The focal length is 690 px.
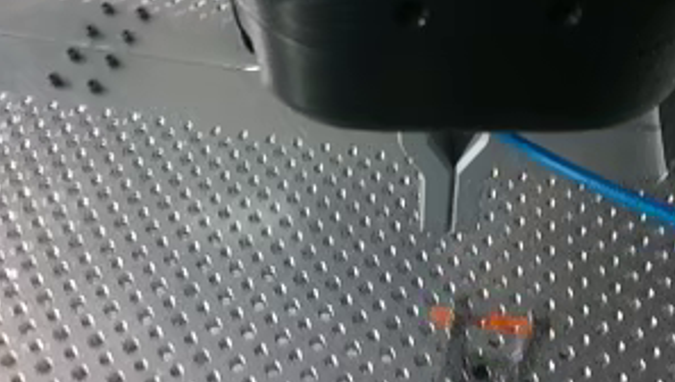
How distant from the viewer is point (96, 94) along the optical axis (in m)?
0.53

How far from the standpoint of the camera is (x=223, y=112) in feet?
1.68

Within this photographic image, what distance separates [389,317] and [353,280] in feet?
0.11

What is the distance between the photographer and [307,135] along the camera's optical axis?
0.50 metres

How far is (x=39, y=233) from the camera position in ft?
1.46

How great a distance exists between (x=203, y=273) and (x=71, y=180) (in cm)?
12.0

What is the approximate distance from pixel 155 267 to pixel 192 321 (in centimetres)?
4.6

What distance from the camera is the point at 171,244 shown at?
0.44 meters

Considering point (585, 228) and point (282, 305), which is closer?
point (282, 305)

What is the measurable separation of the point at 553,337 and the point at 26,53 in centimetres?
44.2

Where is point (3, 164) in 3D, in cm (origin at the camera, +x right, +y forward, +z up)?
(-22.1, 48.2, 1.8)

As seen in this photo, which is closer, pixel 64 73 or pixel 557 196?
pixel 557 196

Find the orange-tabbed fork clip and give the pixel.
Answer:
(485, 326)

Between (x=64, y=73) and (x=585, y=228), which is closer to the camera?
(x=585, y=228)

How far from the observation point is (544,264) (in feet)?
1.39

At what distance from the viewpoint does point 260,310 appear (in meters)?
0.41

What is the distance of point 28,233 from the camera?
0.45 m

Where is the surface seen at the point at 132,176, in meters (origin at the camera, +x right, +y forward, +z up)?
(-0.135, 0.474, 0.010)
